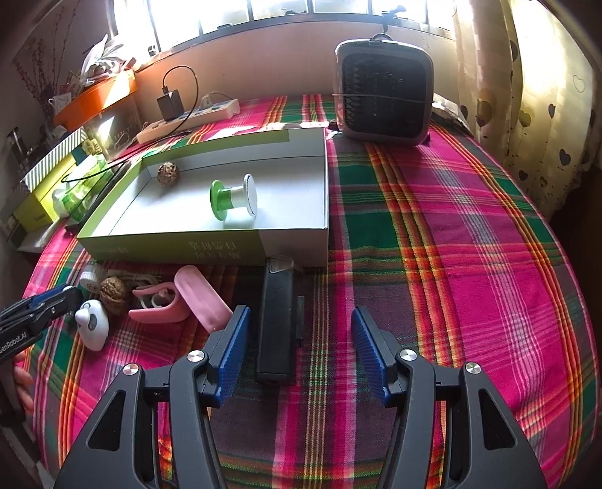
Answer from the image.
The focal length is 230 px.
Prompt: Tell me which of point (437, 294) and point (487, 224) is more distant from the lens. Answer in a sentence.
Response: My answer is point (487, 224).

Prompt: Camera-to-point (283, 260) range? Tell me briefly.
Response: About 135 mm.

Prompt: Does the camera see point (326, 322) at a greater distance than point (245, 345)? True or false?
Response: true

